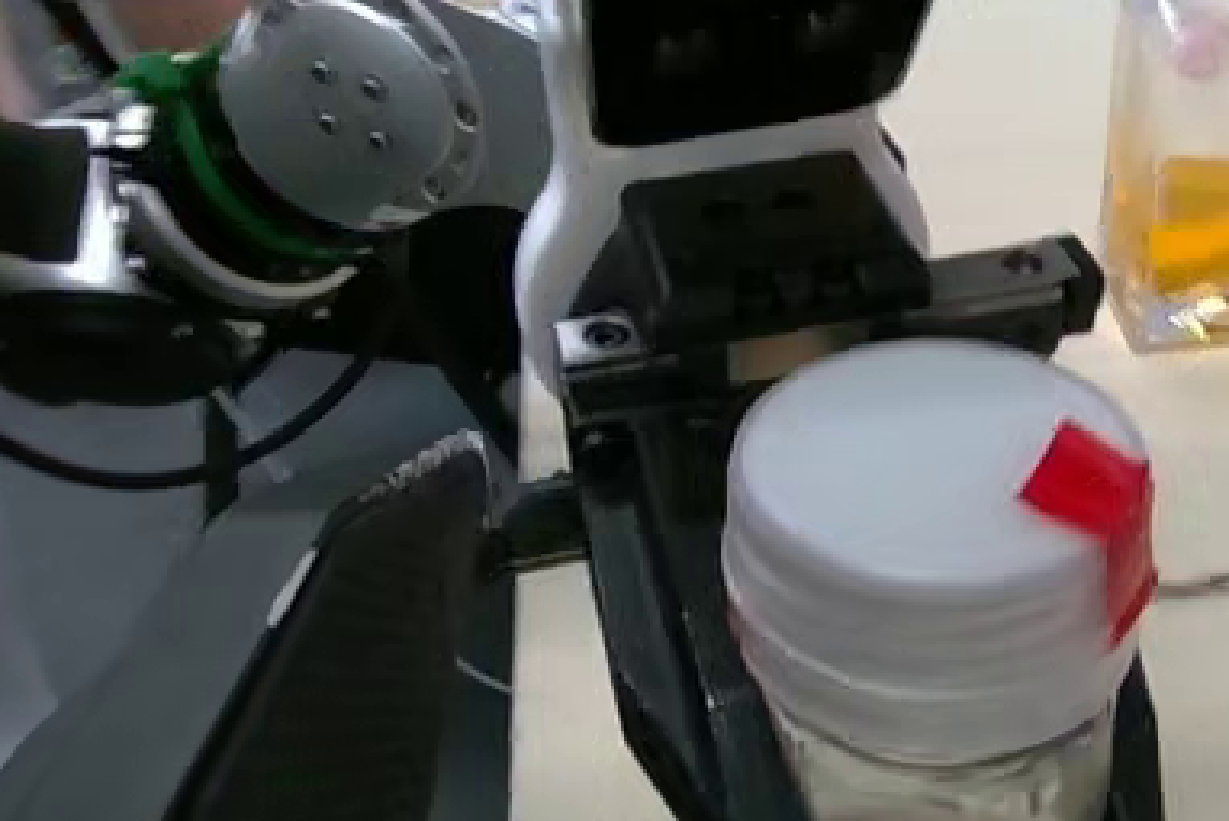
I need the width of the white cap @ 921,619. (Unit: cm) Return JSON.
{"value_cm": 3.1}
